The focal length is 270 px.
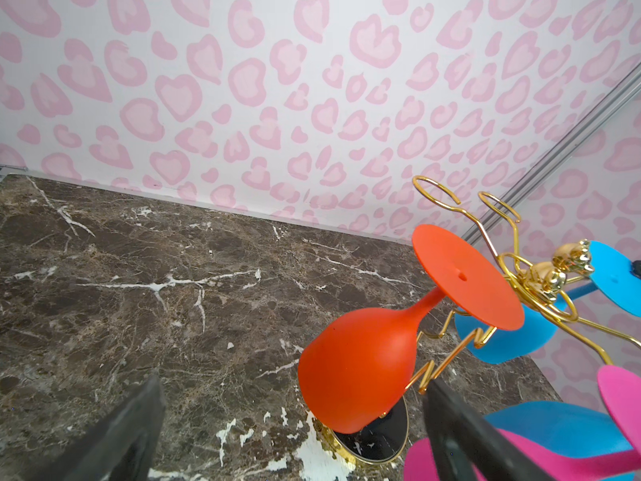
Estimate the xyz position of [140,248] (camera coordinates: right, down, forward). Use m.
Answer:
(-0.304, 0.012, 0.421)

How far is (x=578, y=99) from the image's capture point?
692 millimetres

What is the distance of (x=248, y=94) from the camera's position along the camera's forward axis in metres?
0.469

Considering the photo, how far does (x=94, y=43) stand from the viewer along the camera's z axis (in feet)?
1.174

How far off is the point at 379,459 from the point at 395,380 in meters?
0.226

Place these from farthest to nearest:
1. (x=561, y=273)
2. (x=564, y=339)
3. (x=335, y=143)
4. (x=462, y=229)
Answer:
1. (x=462, y=229)
2. (x=564, y=339)
3. (x=335, y=143)
4. (x=561, y=273)

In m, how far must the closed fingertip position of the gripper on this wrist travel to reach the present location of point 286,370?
0.339

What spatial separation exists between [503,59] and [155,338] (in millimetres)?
775

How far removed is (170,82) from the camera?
41.9 cm

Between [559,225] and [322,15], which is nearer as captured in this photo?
[322,15]

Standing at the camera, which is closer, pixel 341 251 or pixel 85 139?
pixel 85 139

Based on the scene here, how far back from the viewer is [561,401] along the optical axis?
661 mm

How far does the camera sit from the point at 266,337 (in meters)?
0.422

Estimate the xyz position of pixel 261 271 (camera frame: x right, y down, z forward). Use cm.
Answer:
(-11.5, 5.6, 50.5)

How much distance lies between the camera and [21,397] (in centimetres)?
24.8

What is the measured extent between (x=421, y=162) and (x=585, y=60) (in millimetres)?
356

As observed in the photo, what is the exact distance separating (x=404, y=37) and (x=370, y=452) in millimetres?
614

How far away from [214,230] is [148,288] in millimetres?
169

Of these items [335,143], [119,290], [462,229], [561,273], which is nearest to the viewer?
[561,273]

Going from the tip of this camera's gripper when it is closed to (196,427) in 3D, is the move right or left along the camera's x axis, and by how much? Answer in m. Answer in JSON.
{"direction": "left", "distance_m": 0.138}

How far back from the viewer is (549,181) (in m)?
0.802

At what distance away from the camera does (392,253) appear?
0.759 metres

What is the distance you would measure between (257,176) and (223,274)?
0.744 ft

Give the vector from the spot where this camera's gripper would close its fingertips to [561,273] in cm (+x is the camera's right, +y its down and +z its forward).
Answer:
(19.9, -2.6, 14.1)

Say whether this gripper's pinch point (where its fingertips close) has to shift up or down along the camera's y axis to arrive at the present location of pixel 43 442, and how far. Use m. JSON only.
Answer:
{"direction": "down", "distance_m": 0.137}

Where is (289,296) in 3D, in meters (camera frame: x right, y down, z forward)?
(-0.062, 0.097, 0.498)

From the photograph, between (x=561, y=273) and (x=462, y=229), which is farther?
(x=462, y=229)
